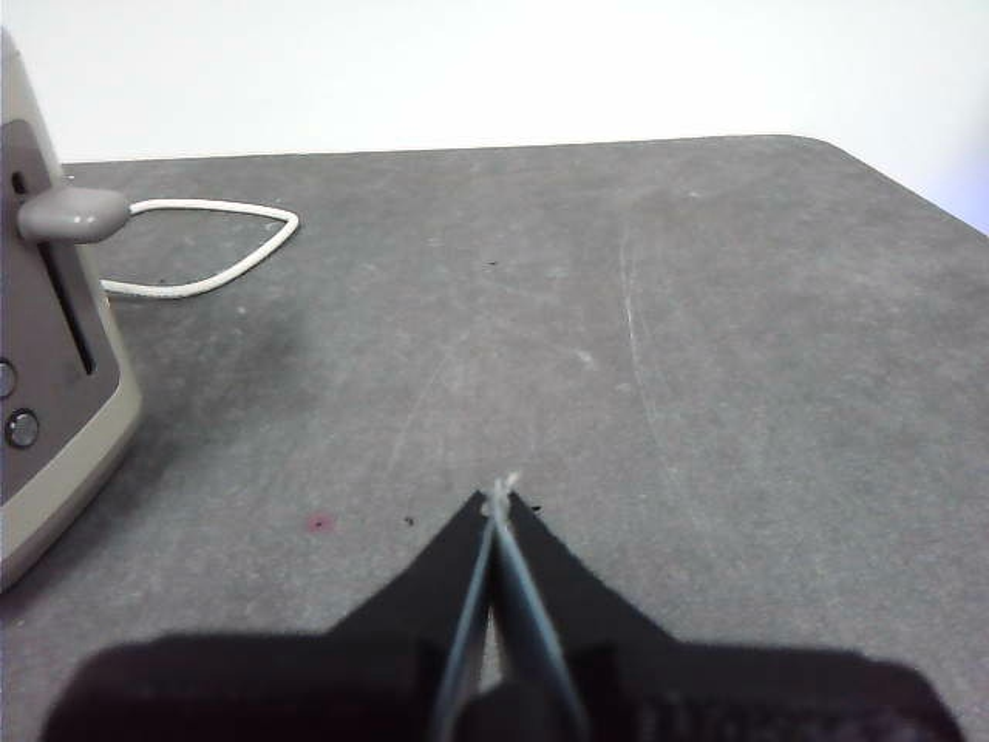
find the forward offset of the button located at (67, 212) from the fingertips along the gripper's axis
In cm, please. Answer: About 12.5 cm
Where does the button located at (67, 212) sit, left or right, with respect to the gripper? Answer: Left
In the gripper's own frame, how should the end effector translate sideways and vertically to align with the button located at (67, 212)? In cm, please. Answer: Left: 14.8 cm, then up: 3.6 cm
